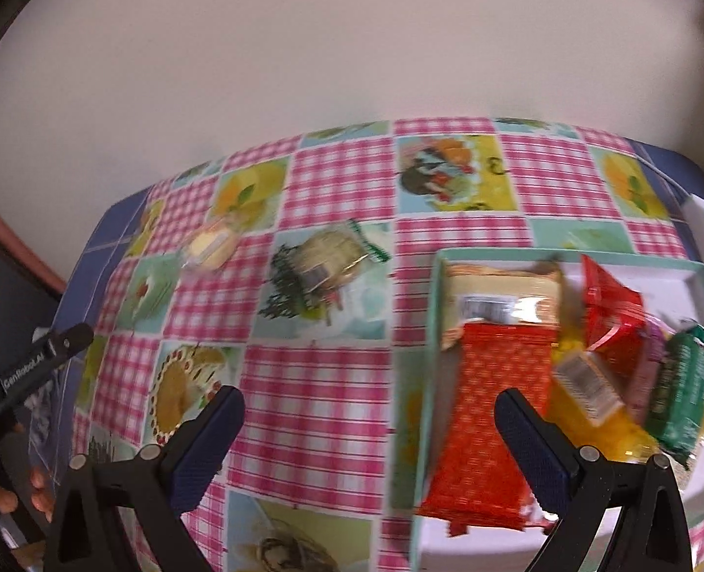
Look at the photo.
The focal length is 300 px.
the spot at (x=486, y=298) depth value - 7 inches.
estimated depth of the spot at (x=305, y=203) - 13 inches.
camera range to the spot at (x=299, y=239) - 12 inches.
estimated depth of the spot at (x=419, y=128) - 13 inches.
